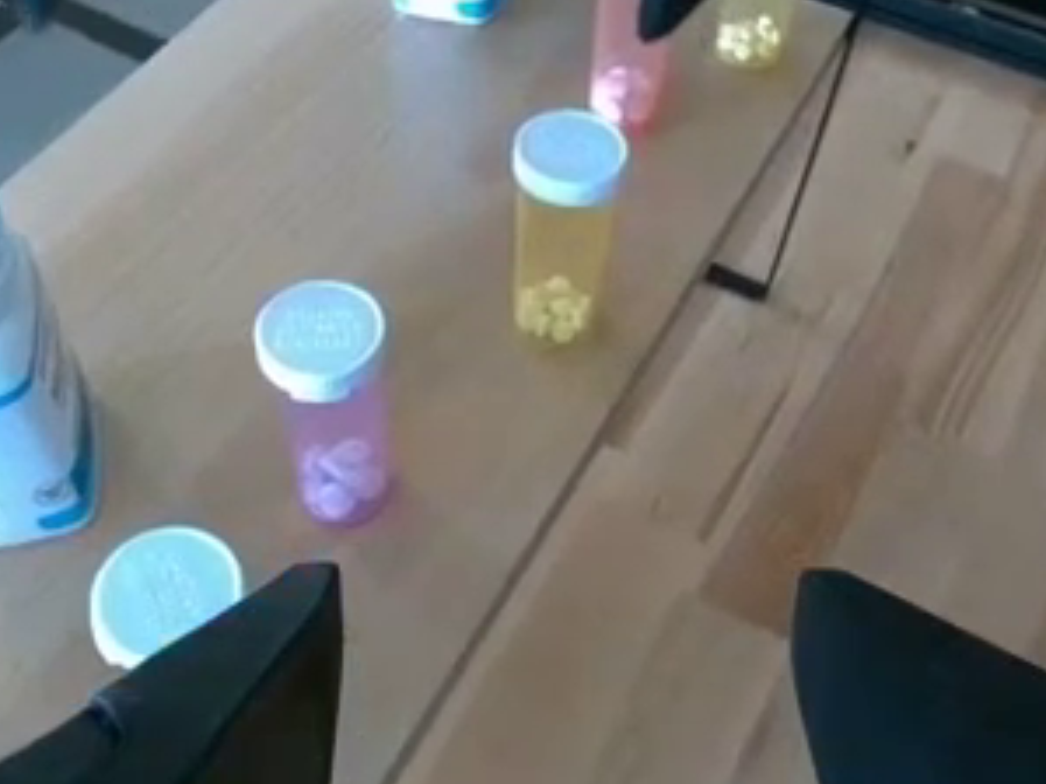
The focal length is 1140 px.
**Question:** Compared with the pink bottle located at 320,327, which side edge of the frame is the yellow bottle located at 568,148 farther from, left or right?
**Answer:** left

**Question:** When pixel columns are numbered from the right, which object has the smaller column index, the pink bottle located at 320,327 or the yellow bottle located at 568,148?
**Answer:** the yellow bottle

